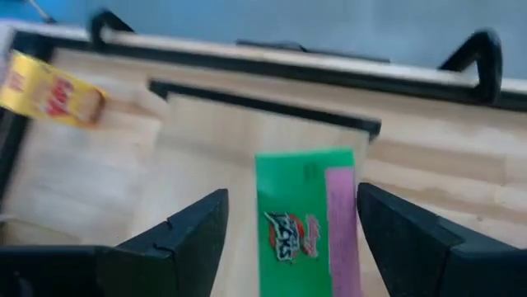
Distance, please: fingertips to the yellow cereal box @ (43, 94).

42.4 cm

